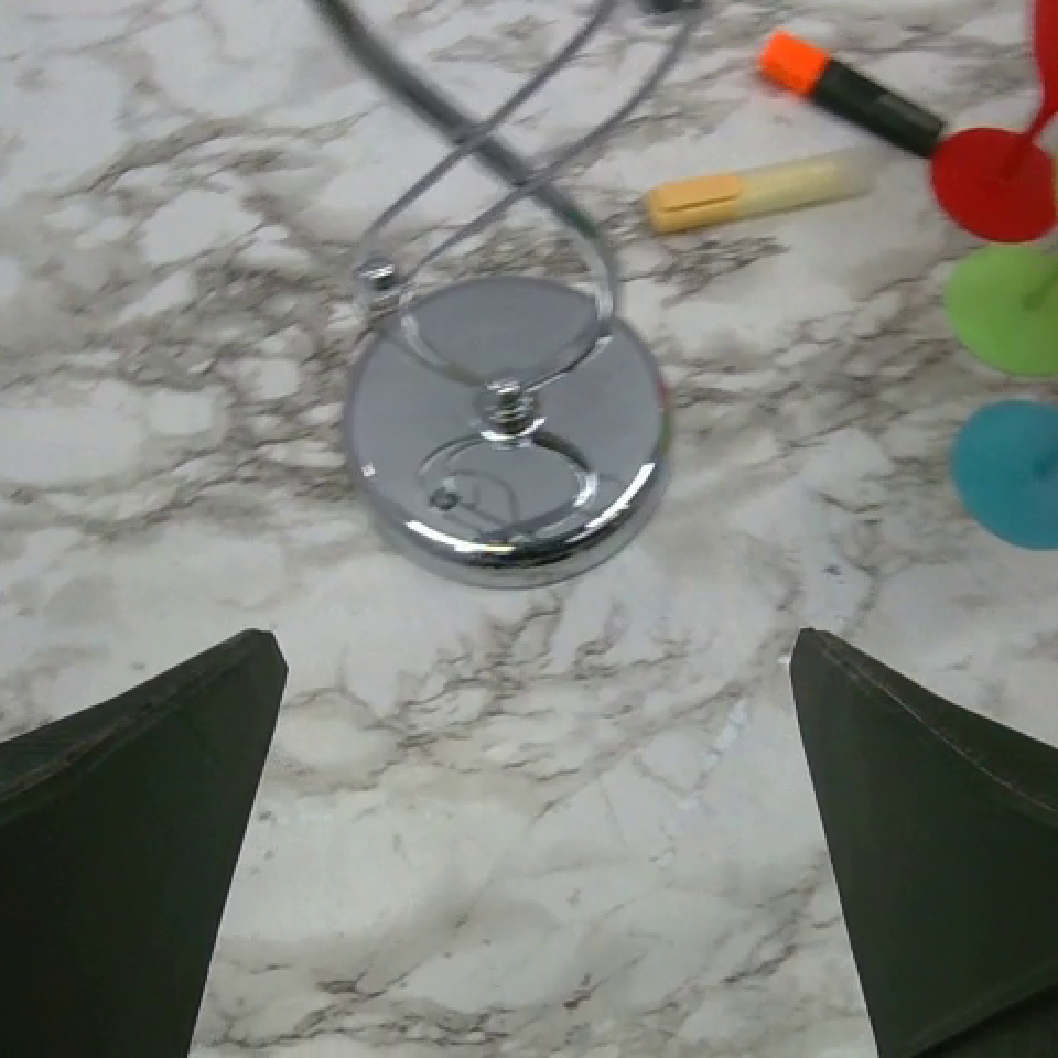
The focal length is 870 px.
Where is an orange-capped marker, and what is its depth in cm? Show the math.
Location: (796, 65)
Opposite edges: (764, 48), (940, 140)
Size in the image = sqrt((940 - 764)^2 + (140 - 48)^2) = 199 px
True size: about 10.6 cm
Depth = focal length * true size / size in the image = 870 * 10.6 / 199 = 46.3 cm
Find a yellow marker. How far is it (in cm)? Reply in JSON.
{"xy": [845, 175], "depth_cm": 44.1}
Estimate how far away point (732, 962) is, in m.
0.33
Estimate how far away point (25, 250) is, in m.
0.41
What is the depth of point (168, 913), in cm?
10.8
